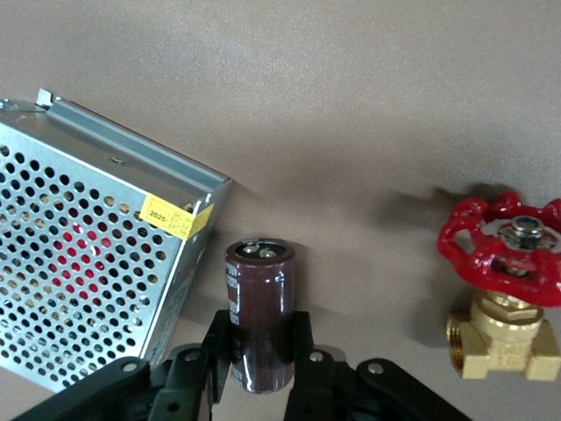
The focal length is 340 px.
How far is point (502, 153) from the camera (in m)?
0.13
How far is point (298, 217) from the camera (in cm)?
15.2
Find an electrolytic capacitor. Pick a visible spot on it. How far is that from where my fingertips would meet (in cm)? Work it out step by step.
Where the fingertips would meet: pixel (261, 342), depth ≈ 16.4 cm
Electrolytic capacitor: pixel (259, 306), depth ≈ 13.7 cm
Forward = object depth - fingertip depth = 13.7 - 16.4 = -2.7 cm
Right of the fingertips ≈ 0.1 cm
Down from the fingertips ≈ -2.5 cm
Total distance = √(forward² + right² + down²) = √((-2.7)² + 0.1² + (-2.5)²) = 3.7 cm
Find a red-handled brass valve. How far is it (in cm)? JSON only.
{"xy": [505, 280], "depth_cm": 10.1}
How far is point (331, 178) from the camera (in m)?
0.14
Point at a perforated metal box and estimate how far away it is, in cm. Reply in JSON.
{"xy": [87, 280], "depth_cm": 13.1}
